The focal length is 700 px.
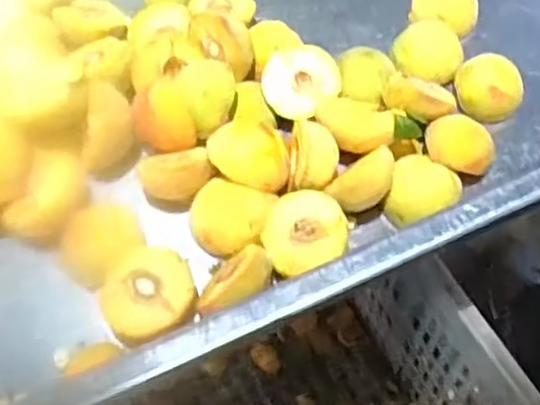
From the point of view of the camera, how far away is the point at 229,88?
0.550 metres

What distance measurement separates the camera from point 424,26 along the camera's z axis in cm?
58.5

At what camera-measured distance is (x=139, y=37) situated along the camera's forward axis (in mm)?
570

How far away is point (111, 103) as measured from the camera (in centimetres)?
53.2

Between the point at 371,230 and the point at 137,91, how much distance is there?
0.205 meters

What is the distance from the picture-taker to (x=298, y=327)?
34.68 inches

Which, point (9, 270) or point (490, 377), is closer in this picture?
point (9, 270)

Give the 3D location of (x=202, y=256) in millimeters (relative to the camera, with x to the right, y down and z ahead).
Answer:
(-47, 38, 519)

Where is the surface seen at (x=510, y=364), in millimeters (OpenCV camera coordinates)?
(205, 138, 590)

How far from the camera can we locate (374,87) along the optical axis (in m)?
0.552

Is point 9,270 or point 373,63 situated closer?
point 9,270

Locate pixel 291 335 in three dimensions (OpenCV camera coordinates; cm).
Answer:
(2.9, 16.2, 87.8)

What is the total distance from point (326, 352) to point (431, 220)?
436 mm

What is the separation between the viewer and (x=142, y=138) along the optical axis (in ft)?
1.760

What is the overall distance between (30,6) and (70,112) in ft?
0.439

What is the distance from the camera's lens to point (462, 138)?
0.524 metres

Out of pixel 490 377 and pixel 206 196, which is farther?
pixel 490 377

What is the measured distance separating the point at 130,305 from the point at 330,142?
0.592 ft

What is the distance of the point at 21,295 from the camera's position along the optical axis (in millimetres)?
509

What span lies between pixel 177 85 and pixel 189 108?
2.1cm

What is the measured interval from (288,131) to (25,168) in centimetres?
18.8
